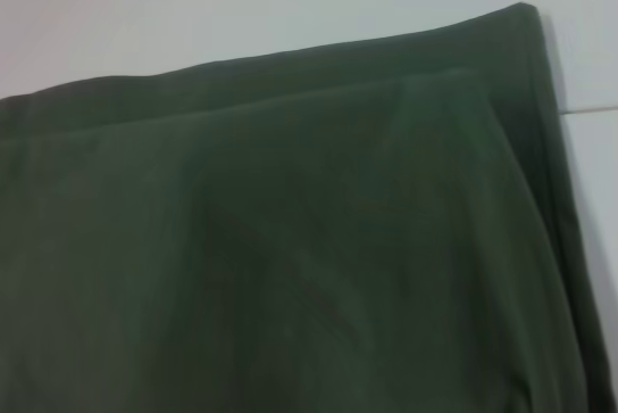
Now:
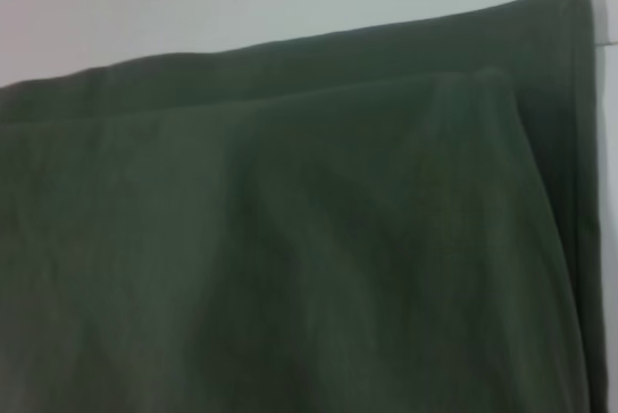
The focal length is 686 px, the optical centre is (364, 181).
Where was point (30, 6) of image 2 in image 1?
out of view
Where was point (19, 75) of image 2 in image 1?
out of view
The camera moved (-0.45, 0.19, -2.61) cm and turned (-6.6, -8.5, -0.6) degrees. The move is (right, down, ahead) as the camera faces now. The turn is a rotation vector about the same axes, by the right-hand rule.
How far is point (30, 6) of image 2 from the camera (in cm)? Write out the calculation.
Same point in image 1: out of view, so can't triangulate
Estimated depth ≈ 49.4 cm
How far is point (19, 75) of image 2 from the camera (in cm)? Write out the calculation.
Same point in image 1: out of view, so can't triangulate
Estimated depth ≈ 44.3 cm
